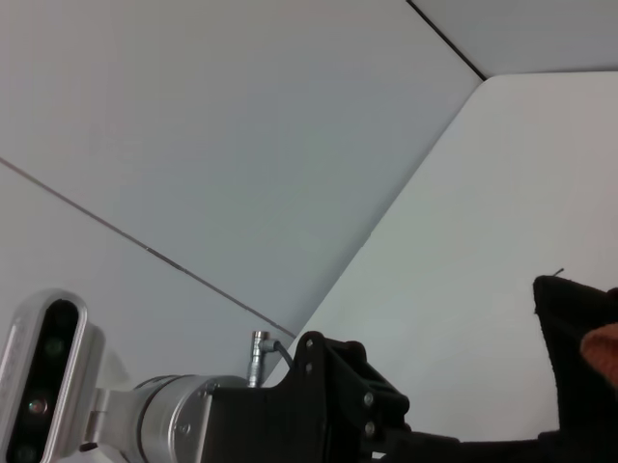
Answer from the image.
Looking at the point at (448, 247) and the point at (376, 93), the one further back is the point at (376, 93).
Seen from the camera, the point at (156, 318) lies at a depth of 71.1 cm.
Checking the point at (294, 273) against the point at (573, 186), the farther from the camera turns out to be the point at (294, 273).
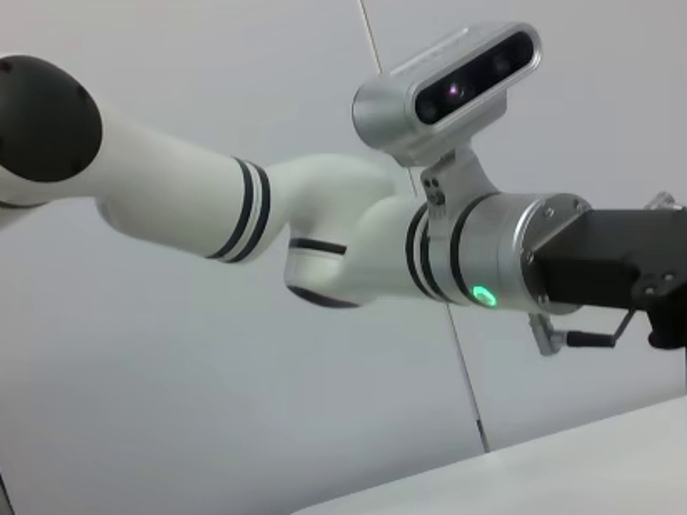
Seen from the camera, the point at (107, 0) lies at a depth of 85.1 cm.
